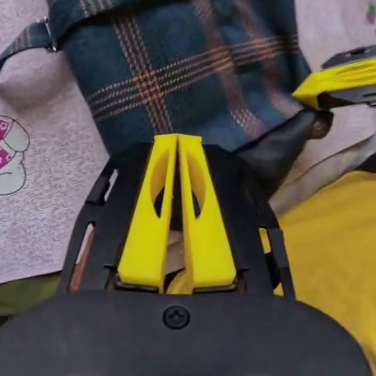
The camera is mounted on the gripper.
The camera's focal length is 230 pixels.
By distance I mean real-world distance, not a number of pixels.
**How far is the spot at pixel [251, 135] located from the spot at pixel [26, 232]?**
329 mm

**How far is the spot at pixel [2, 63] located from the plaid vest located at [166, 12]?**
201 mm

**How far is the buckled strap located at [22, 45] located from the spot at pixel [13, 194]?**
190 mm

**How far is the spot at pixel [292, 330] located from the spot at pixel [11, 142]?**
321 mm

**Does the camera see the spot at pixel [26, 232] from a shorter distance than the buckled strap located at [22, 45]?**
no

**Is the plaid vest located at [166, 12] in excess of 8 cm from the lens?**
yes

